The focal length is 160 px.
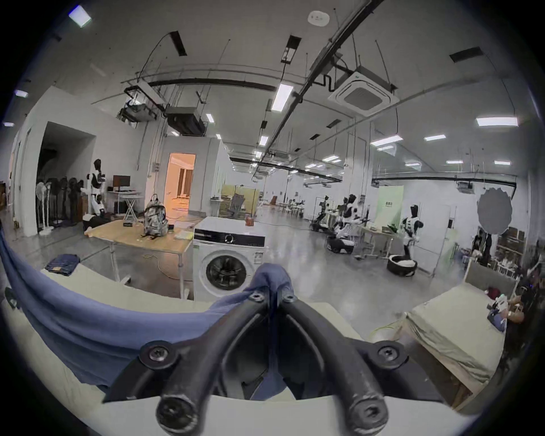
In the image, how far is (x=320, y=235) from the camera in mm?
5893

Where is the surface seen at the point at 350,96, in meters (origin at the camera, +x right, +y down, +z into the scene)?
(1.453, -2.261, 2.209)

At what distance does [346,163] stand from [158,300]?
7.362m

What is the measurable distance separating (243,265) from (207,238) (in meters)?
0.377

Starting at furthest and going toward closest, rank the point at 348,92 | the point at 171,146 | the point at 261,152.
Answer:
the point at 261,152
the point at 171,146
the point at 348,92

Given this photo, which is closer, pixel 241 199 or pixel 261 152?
pixel 241 199

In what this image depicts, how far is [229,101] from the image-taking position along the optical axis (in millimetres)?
5749

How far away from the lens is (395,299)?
183.3cm

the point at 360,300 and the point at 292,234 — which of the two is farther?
the point at 292,234

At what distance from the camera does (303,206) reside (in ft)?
24.487

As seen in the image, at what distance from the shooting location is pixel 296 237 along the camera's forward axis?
5.227 m

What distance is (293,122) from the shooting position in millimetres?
7318

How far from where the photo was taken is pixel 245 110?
21.511 feet

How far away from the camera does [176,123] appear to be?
4.110m

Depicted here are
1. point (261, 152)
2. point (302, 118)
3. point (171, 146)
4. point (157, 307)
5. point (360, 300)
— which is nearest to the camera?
point (157, 307)

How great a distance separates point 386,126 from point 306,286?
6894mm

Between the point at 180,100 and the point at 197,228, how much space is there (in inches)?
268.92

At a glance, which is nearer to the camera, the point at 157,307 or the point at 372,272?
the point at 157,307

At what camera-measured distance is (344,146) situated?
6.571m

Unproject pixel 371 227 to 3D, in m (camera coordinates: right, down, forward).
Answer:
(2.875, 0.280, 4.099)

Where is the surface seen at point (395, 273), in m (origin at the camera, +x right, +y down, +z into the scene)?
(2.691, 1.218, 2.728)

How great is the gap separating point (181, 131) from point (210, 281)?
580.9 centimetres

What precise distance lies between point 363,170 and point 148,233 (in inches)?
278.89
